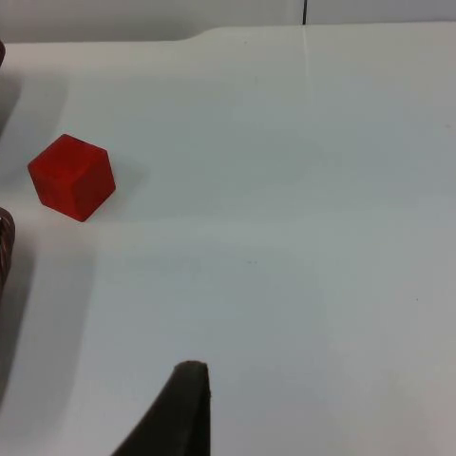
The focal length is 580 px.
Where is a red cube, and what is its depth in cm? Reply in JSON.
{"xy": [71, 176], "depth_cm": 49.4}
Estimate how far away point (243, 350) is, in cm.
43.4
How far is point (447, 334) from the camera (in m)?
0.44
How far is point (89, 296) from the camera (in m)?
0.47
